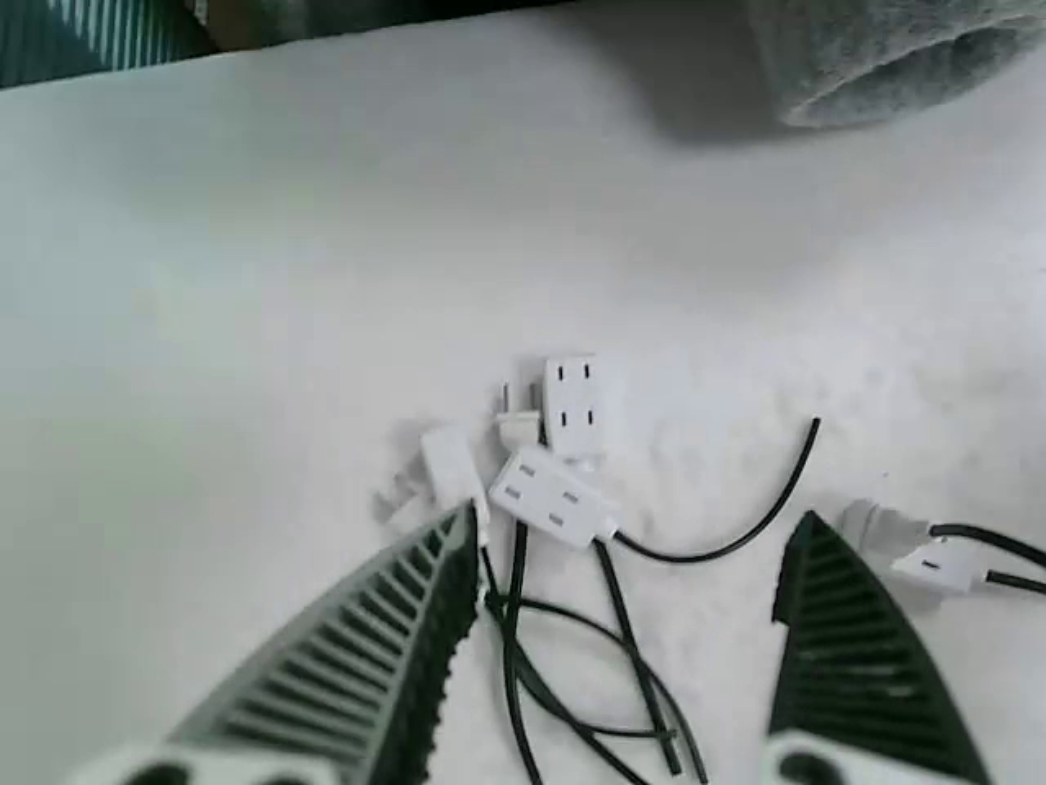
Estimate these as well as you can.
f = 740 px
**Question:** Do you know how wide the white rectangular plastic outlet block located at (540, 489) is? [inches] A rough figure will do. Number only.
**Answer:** 1

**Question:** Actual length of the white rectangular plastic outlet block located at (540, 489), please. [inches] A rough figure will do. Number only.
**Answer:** 2

